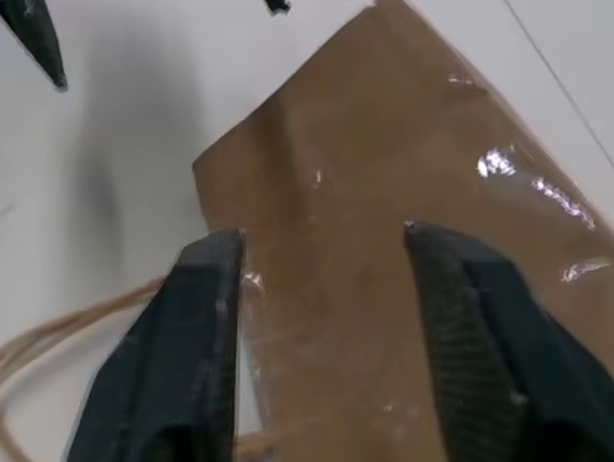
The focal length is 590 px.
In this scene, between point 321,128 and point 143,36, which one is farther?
point 143,36

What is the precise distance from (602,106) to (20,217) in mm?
375

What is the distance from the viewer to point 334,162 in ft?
0.727

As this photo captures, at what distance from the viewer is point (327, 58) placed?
233 millimetres

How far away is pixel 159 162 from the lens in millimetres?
285

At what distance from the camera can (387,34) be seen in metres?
0.215

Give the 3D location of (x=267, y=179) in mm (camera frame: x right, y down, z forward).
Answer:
(-17, -22, 243)

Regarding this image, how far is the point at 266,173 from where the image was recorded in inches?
9.58

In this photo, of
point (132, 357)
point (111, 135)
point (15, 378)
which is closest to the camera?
point (132, 357)

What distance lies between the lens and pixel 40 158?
10.67 inches

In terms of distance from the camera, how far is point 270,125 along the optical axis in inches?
9.72

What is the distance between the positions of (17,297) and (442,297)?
0.649ft

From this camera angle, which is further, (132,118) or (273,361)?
(132,118)

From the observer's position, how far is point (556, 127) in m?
0.380

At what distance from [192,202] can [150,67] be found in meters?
0.101

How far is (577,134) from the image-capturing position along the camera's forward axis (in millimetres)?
381

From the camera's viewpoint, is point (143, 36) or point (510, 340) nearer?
point (510, 340)

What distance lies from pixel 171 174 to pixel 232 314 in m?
0.222

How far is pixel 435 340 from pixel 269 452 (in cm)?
13.9

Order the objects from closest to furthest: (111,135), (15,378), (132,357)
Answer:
(132,357) < (15,378) < (111,135)

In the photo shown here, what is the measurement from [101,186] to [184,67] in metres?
0.100

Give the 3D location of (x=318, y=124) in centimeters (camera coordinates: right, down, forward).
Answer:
(0.4, -4.3, 23.1)

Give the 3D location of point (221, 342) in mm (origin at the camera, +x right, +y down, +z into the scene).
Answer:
(-10, 13, 68)
